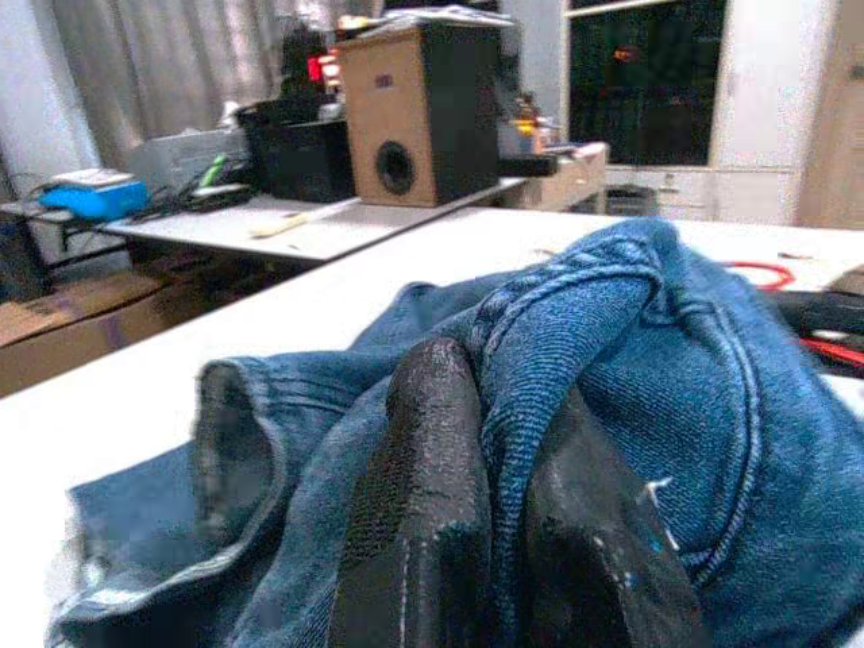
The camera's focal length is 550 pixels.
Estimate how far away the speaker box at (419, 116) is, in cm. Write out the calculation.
True size: about 31.6 cm
Opposite edges: (419, 26), (419, 205)
Apparent size = 205 - 26 = 179 px
Distance from the camera = focal length * true size / apparent size = 550 * 31.6 / 179 = 97.1 cm
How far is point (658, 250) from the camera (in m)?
0.105
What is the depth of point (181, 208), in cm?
123.8
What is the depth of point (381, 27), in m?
1.013
